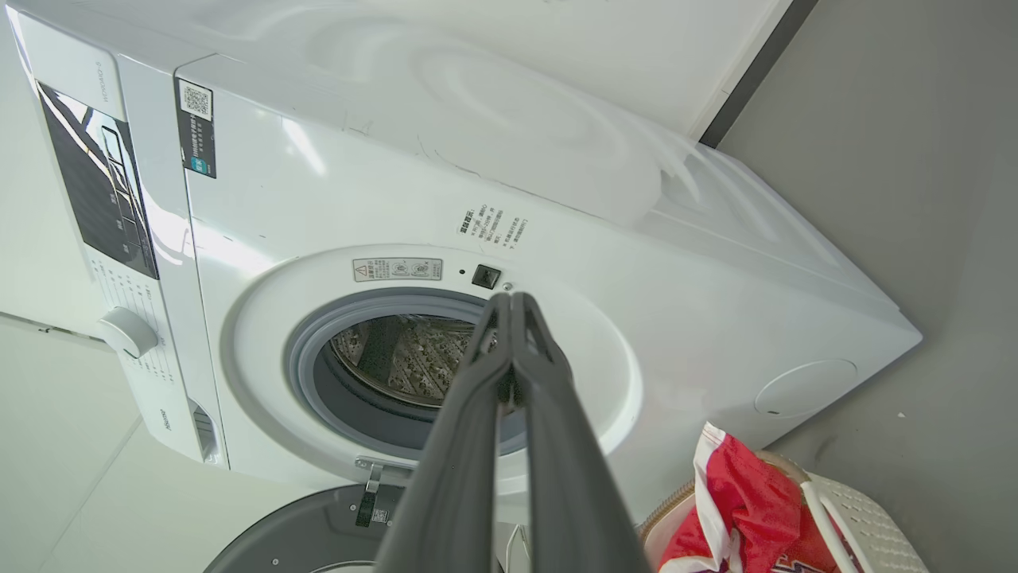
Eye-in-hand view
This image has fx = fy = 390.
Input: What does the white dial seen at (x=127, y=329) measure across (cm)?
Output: around 5.4 cm
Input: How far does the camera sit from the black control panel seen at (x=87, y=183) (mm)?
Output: around 295 mm
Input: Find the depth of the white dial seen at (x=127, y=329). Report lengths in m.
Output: around 0.389 m
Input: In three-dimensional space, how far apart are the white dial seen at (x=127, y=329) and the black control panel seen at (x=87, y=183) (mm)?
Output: around 169 mm
